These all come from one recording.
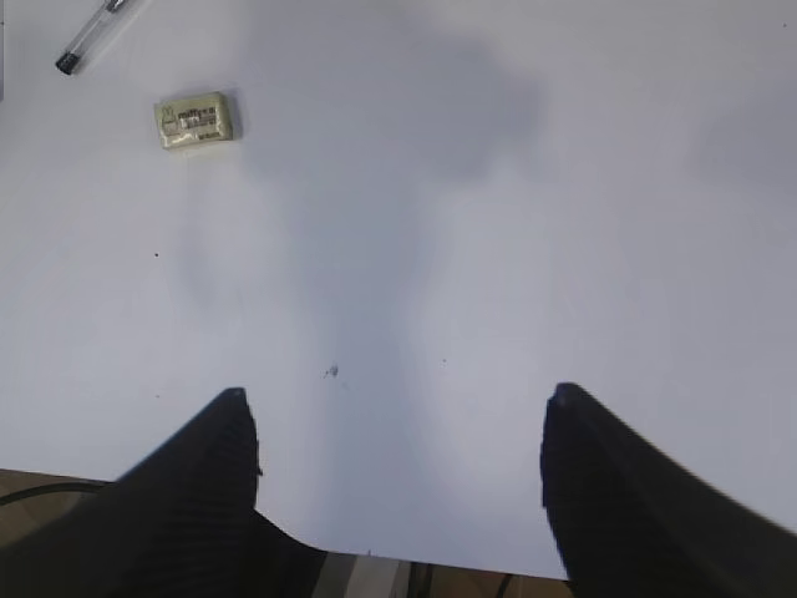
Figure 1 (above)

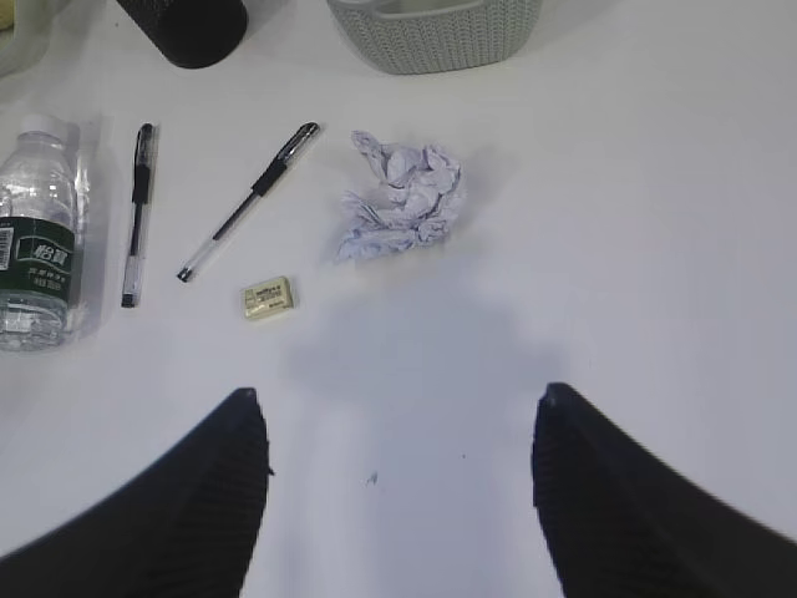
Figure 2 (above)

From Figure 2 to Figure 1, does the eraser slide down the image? no
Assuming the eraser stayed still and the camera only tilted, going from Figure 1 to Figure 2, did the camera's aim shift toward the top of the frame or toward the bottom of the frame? toward the top of the frame
